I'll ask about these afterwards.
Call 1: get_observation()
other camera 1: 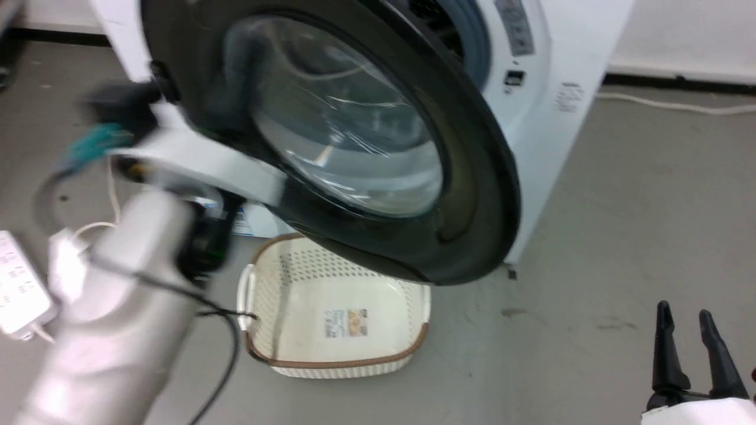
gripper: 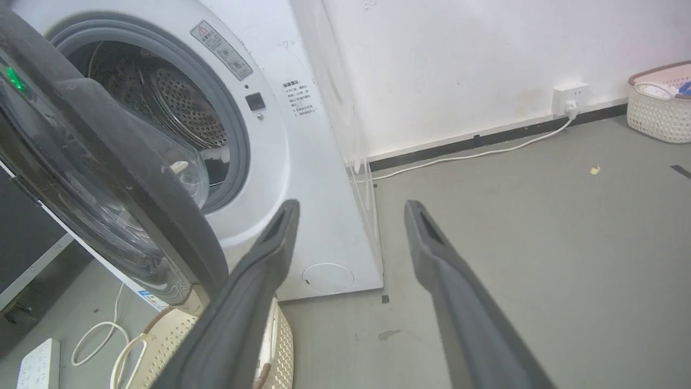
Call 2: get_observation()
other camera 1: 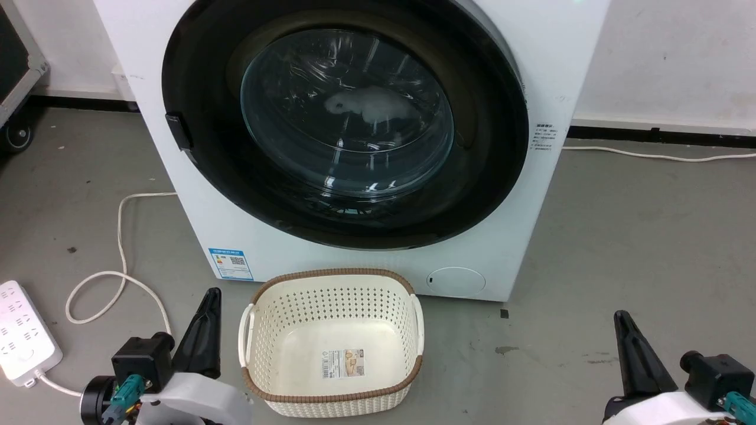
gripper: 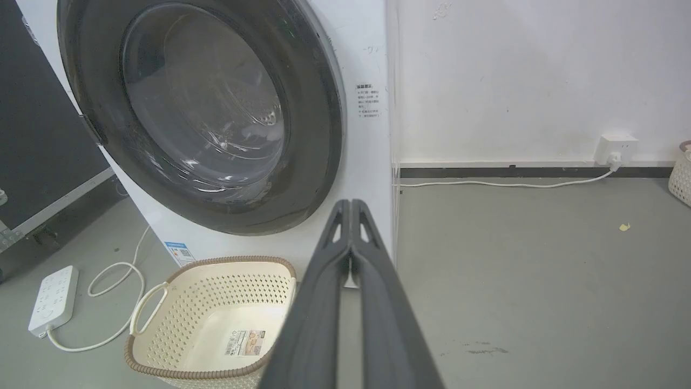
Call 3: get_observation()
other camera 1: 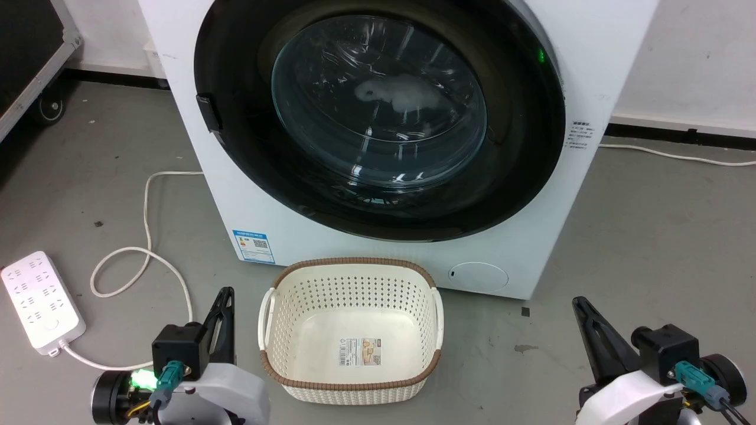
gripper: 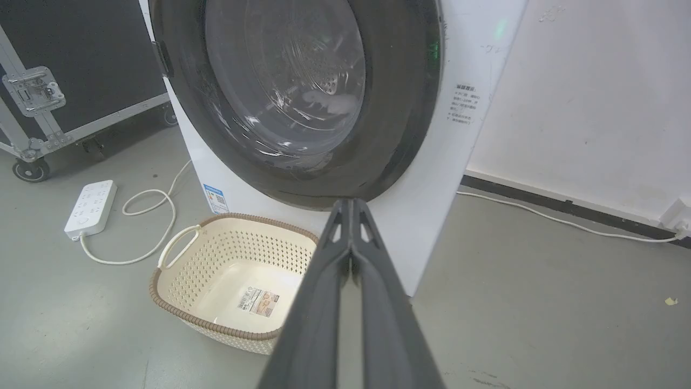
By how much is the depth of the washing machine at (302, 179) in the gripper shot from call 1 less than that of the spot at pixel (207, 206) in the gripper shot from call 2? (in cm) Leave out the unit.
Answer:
8.6
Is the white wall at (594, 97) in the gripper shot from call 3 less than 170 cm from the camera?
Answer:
Yes.
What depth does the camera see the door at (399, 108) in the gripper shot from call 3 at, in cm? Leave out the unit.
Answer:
31.4
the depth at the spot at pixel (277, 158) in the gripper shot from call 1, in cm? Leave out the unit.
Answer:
42.8
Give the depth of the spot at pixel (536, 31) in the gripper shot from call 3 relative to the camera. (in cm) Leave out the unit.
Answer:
65.6
